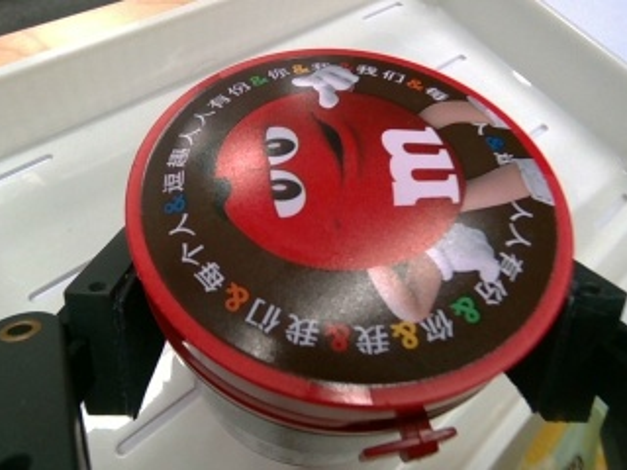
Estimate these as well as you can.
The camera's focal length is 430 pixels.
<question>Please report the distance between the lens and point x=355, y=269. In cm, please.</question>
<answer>6.0 cm</answer>
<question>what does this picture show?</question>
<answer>a round m&m's tin with a red cartoon candy on the lid, held or about to be held by a black gripper over a white tray-like surface.</answer>
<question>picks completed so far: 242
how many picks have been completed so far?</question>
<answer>242 picks have been completed so far.</answer>
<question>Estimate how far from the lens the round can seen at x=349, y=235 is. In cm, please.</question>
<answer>6.3 cm</answer>
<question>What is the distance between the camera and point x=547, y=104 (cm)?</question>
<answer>26.3 cm</answer>
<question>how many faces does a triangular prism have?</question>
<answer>five faces</answer>
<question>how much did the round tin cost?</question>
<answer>i can't tell what it cost from the photo.</answer>
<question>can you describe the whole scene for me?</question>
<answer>a round tin with a red rim and a cartoon m&m's character on its dark brown lid sits between two black gripper fingers. chinese characters and colorful ampersands run around the lid. underneath is a white plastic surface with raised edges and slots, like a tray.</answer>
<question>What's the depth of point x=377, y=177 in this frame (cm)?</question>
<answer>6.9 cm</answer>
